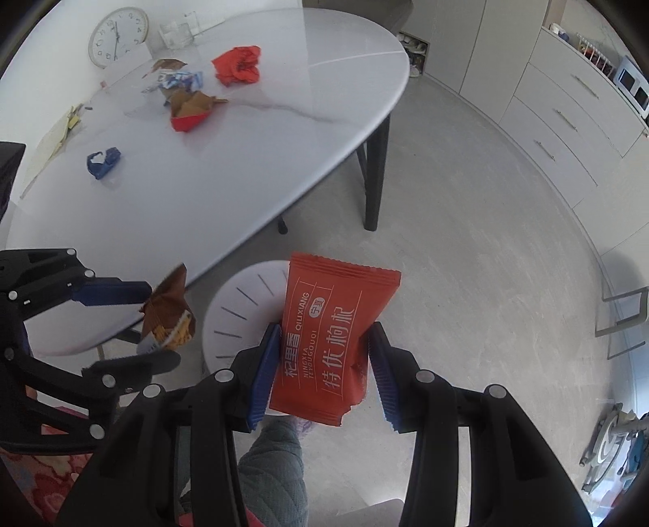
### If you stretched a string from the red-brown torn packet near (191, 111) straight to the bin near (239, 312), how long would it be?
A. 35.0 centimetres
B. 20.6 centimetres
A.

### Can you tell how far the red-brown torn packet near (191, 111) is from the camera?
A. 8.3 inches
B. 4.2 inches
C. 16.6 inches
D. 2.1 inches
A.

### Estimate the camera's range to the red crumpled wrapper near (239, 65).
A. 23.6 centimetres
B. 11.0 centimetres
A.

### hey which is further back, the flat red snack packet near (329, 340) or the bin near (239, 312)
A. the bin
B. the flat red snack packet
A.

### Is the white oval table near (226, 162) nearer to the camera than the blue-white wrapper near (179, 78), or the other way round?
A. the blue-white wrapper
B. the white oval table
B.

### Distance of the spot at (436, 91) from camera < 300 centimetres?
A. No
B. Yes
B.

